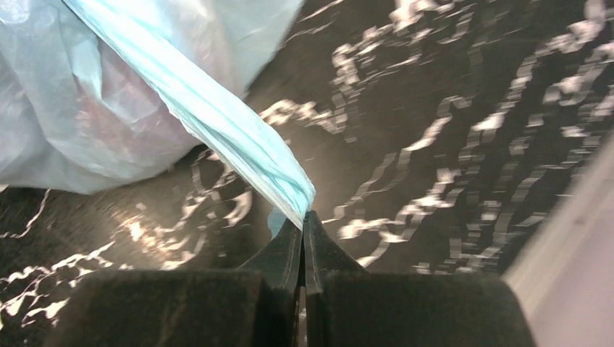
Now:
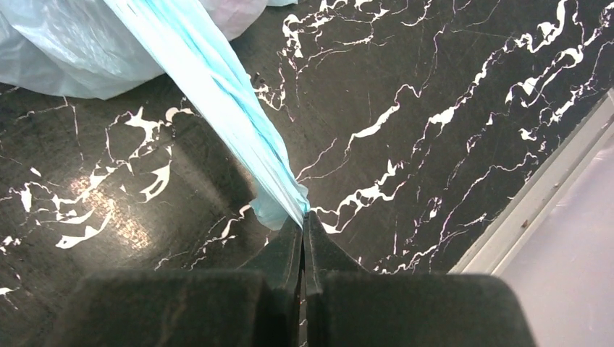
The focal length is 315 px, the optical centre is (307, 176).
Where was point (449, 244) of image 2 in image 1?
[508, 245]
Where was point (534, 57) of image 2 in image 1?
[568, 57]
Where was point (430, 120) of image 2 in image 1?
[472, 128]
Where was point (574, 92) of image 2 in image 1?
[611, 86]
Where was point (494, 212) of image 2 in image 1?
[547, 211]
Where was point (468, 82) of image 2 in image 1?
[508, 88]
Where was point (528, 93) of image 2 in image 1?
[565, 92]
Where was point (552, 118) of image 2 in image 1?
[592, 113]
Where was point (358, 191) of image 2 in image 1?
[412, 201]
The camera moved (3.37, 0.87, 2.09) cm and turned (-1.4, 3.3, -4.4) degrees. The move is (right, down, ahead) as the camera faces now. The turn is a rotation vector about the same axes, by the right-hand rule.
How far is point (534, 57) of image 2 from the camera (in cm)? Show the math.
In image 1: (568, 57)
Lens distortion: small
Without the rotation = (568, 57) rotated by (1.4, -3.3, 4.4) degrees = (549, 73)
Disparity in y = 73 - 57 = 16 px
Pixels from centre = 73 - 176 = -103 px
Depth = (focal length * move down - pixels from centre * move ahead) / disparity = (315 * 0.87 - (-103) * 2.09) / 16 = (274.05 - (-215.27)) / 16 = 489.32 / 16 = 30.6 cm
